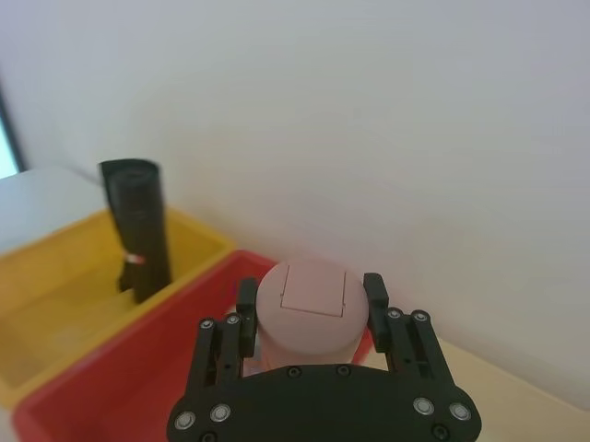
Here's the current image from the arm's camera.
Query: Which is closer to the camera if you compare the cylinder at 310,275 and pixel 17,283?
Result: the cylinder at 310,275
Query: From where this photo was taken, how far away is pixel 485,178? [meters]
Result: 0.268 meters
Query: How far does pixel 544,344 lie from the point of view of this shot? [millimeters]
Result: 296 millimeters
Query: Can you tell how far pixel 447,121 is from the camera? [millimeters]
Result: 267 millimeters
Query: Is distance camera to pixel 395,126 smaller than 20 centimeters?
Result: no
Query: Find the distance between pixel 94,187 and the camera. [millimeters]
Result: 604 millimeters
